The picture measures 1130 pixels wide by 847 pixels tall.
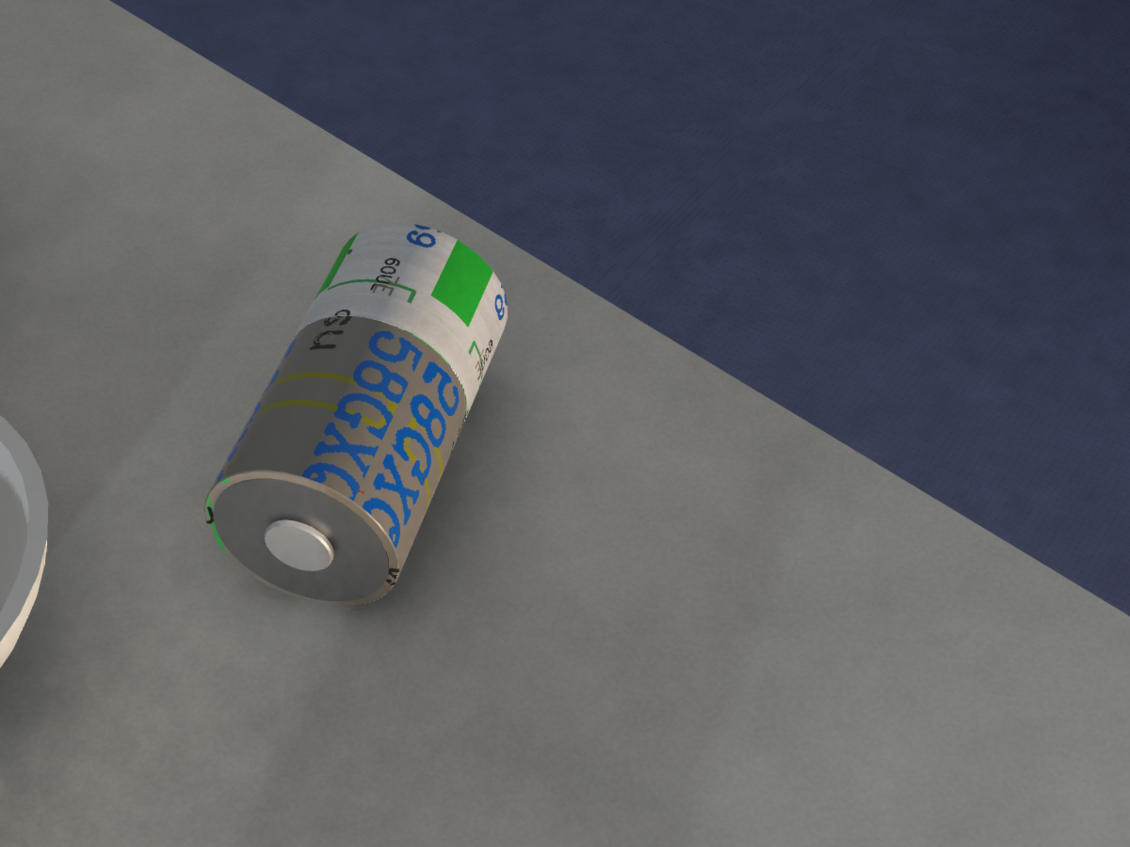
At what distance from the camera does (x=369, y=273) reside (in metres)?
0.28

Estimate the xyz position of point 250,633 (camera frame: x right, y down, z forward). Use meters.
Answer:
(-0.052, 0.035, 0.269)

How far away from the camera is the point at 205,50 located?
8.865 feet

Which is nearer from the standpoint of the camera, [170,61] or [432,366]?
[432,366]

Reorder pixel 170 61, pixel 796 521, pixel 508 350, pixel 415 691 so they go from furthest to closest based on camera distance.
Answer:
pixel 170 61 > pixel 508 350 > pixel 796 521 > pixel 415 691

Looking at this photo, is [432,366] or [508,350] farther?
[508,350]

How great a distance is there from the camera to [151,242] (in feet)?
1.11

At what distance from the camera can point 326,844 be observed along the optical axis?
24.2 cm

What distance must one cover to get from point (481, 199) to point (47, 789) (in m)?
2.20

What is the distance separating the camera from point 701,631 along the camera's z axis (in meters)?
0.27

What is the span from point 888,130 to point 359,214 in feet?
7.38

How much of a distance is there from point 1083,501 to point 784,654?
1.81 metres

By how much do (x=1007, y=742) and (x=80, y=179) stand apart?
0.23 metres

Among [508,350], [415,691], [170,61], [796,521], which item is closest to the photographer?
[415,691]

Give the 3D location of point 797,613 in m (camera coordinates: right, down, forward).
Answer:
(0.038, 0.031, 0.268)

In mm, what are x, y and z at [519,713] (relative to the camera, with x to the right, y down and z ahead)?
(-7, 46, 256)

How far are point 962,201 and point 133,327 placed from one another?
2.17 metres

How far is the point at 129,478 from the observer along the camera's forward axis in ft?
0.96

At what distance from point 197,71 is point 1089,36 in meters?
2.51

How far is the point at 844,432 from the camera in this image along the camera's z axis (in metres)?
2.07

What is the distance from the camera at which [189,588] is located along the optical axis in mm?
276

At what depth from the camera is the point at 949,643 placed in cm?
26.3
